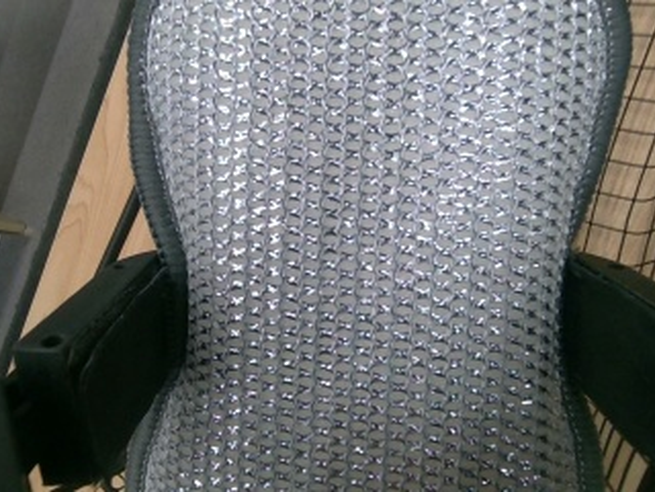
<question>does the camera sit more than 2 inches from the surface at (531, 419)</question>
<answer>yep</answer>
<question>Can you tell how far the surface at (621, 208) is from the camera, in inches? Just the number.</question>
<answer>7.1</answer>
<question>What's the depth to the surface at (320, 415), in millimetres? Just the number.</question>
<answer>80</answer>
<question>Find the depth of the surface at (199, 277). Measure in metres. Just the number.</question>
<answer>0.079</answer>
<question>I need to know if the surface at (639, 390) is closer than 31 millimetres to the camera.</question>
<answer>nope</answer>
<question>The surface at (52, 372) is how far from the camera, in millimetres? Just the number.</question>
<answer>56</answer>
